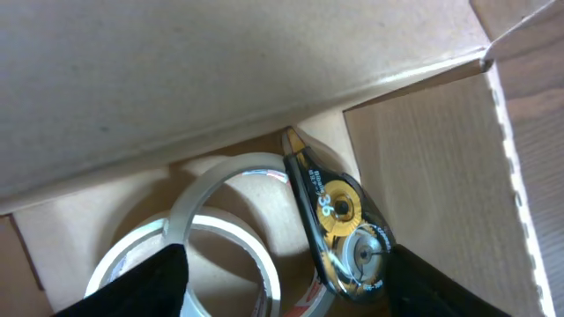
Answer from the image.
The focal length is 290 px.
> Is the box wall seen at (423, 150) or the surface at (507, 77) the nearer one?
box wall seen at (423, 150)
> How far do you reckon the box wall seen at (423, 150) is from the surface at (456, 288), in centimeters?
6.4
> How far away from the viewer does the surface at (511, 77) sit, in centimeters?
20.5
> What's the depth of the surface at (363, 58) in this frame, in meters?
0.075
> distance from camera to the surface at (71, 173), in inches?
2.4
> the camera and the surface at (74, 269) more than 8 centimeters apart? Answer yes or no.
yes
